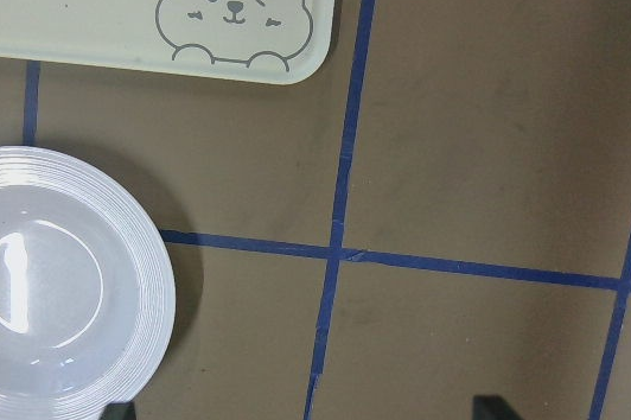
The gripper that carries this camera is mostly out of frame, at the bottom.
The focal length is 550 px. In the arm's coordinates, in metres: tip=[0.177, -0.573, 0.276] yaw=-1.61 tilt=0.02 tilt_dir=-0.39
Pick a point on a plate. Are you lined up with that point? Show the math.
Plate: at (26, 290)
Where the gripper would land: (273, 252)
Offset right in the picture ≈ -0.195 m
Offset up in the picture ≈ -0.024 m
Picture right, in the arm's axes = (cos(yaw), sin(yaw)) = (cos(-1.61), sin(-1.61)) = (-0.039, -0.999)
Picture up, in the arm's axes = (-sin(yaw), cos(yaw)) = (0.999, -0.039)
Move = offset right × picture right + offset up × picture up = -0.195 × (-0.039, -0.999) + (-0.024) × (0.999, -0.039) = (-0.016, 0.196) m
Target = tip + move = (0.177, -0.573) + (-0.016, 0.196) = (0.161, -0.377) m
Length of the move = √((-0.016)² + 0.196²) = 0.197 m
Lined up (within 0.02 m)? 0.197 ≥ 0.02, so no
